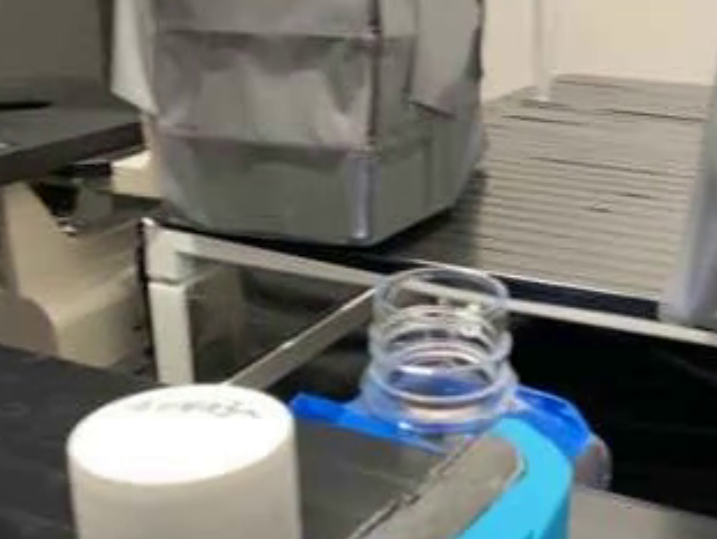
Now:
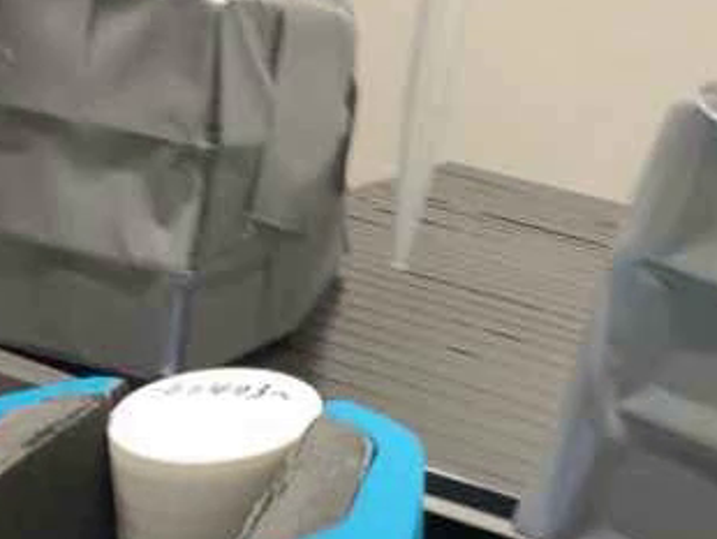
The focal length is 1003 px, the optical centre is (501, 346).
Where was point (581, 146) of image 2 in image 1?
[690, 40]
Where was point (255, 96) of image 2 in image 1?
out of view
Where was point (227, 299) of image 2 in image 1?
[399, 173]
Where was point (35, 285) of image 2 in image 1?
[248, 179]
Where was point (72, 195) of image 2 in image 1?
[269, 97]
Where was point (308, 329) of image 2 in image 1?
[463, 205]
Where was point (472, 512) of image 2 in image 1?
[625, 319]
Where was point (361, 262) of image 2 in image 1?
[500, 155]
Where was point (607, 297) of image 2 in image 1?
out of view
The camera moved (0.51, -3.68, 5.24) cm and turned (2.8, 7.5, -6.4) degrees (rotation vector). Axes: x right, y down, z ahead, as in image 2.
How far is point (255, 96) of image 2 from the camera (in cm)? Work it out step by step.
In image 1: out of view, so can't triangulate
Estimated depth ≈ 28.7 cm
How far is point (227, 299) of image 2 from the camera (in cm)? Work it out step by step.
In image 1: (399, 173)
Lens distortion: small
Corrected for the turn = (399, 173) rotated by (-2.8, -7.5, 6.4) degrees = (283, 202)
Parallax in y = 202 - 299 = -97 px
Pixels from centre = 202 - 346 = -144 px
Depth = (focal length × move down - pixels from centre × move ahead) / parallax = (1003 × (-3.68) - (-144) × 5.24) / (-97) = (-3691.04 - (-754.56)) / (-97) = -2936.48 / (-97) = 30.3 cm
